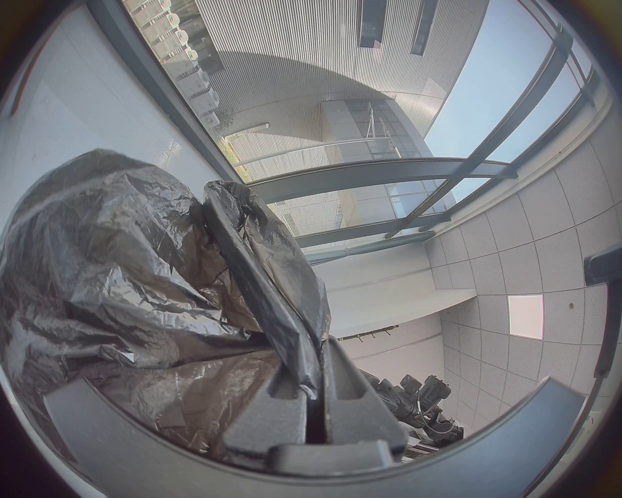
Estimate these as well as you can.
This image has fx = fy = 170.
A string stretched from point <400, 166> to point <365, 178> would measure 31.9 centimetres.
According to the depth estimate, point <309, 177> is 105.1 centimetres from the camera.
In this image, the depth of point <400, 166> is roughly 105.3 centimetres.
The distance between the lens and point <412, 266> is 323.3 centimetres.
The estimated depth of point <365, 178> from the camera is 102.5 centimetres.
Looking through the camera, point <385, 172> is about 102.7 centimetres away.
